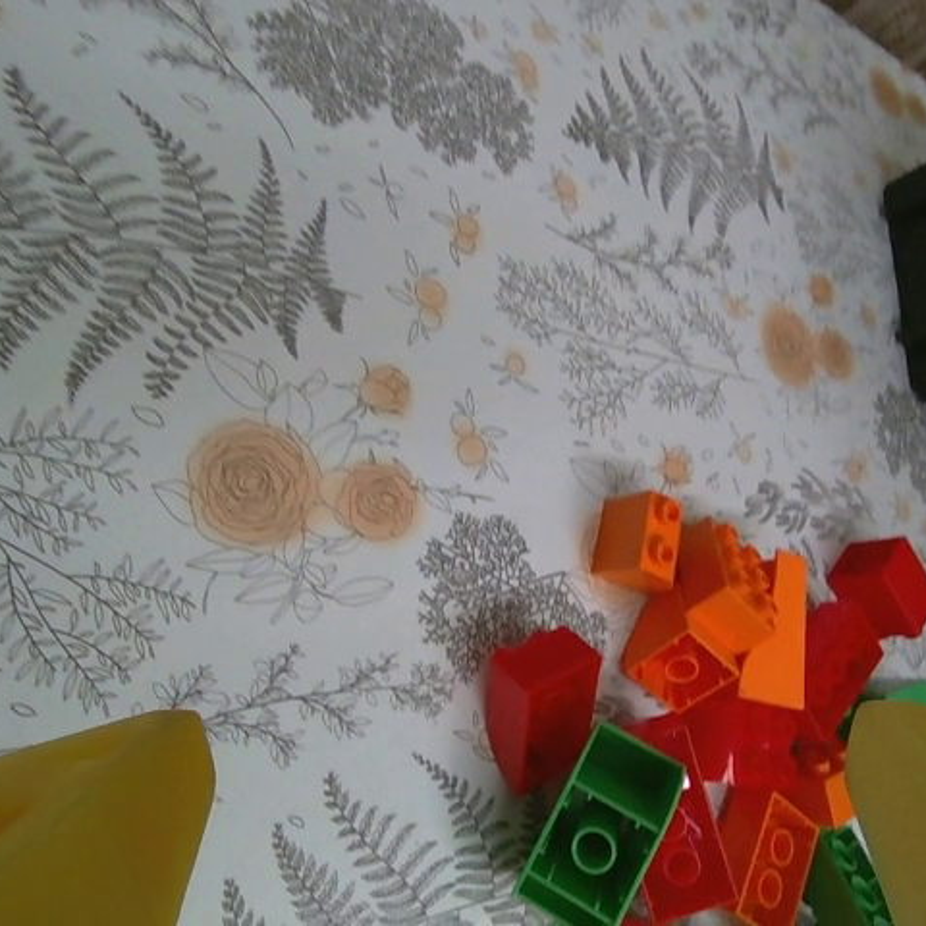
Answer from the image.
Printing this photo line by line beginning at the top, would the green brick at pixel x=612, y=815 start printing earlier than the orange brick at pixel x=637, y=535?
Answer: no
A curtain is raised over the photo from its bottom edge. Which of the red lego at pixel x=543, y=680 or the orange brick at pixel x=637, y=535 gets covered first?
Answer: the red lego
